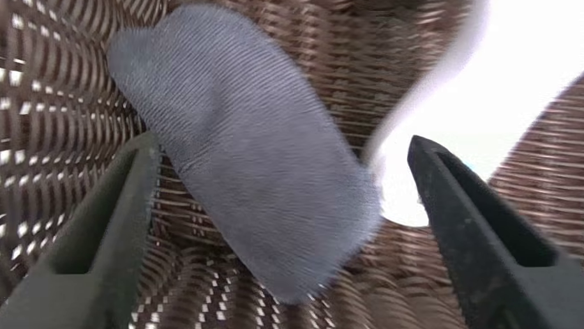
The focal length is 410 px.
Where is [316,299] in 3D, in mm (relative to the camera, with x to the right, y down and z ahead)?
(10, 60, 183)

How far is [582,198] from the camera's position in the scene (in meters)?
0.227

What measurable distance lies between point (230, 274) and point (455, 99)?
11.8 cm

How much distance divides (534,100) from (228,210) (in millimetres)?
129

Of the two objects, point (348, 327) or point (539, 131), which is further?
point (539, 131)

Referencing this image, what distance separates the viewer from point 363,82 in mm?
215

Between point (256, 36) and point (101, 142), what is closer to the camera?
point (101, 142)

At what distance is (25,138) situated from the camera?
0.117m

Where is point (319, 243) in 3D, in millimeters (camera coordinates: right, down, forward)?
(12, 36, 190)

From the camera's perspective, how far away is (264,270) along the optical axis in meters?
0.186

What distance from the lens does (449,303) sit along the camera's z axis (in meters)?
0.204

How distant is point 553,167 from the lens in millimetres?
227

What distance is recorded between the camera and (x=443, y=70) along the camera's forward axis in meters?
0.151

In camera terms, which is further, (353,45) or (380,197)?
(353,45)

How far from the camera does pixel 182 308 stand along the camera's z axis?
0.156 m

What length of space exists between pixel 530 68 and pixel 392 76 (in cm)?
8.6

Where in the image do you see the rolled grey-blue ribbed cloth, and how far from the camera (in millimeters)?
(254, 153), 194 millimeters
